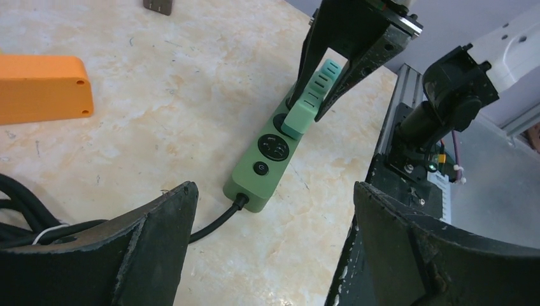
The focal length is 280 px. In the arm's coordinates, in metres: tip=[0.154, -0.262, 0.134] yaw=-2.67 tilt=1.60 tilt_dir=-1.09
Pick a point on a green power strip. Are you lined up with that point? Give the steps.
Green power strip: pixel (259, 169)
Spot straight below the gripper: (226, 266)
Error right in the image ≈ 0.015 m
Error up in the image ≈ 0.085 m
Image right, in the arm's axes = (cos(yaw), sin(yaw)) = (cos(-2.67), sin(-2.67)) = (-0.891, -0.454)
Image up, in the arm's axes = (-sin(yaw), cos(yaw)) = (0.454, -0.891)
Move = error right * image right + error up * image up = 0.015 * (-0.891, -0.454) + 0.085 * (0.454, -0.891) = (0.025, -0.083) m
Goal = tip + move = (0.154, -0.262) + (0.025, -0.083) = (0.179, -0.345) m
Distance to move = sqrt(0.025^2 + (-0.083)^2) = 0.087 m
Lined up (within 0.02 m)? 0.087 >= 0.02, so no
